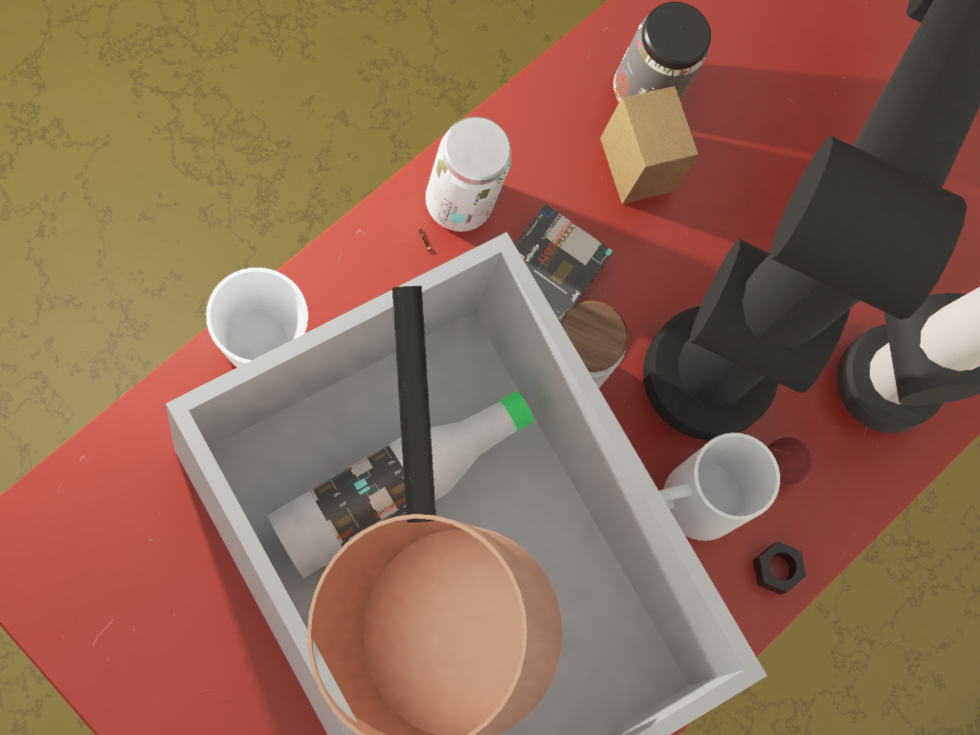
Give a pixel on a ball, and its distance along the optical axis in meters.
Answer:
(791, 459), 1.463 meters

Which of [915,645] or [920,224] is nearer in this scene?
[920,224]

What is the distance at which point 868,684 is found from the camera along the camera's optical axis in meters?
2.267

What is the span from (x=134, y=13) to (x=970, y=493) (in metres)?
1.351

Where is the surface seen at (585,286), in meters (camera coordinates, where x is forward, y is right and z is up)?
(1.492, 0.084, 0.072)

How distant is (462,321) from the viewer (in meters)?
1.494

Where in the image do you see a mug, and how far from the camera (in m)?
(725, 483), 1.489 m

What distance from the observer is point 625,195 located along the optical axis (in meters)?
1.530

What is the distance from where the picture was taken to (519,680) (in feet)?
3.892

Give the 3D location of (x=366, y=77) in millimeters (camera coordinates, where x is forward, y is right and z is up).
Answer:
(2389, -176, 412)

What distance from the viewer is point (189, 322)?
226.2 cm

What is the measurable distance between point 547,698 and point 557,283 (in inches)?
14.16

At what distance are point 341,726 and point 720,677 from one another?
1.032 ft

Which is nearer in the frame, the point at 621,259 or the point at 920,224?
the point at 920,224

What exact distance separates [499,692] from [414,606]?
0.312 feet

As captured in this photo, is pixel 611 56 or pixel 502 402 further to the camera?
pixel 611 56

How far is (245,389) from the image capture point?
130.5cm

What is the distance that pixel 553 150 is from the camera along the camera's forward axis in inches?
61.06

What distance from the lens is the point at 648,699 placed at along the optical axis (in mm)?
1432
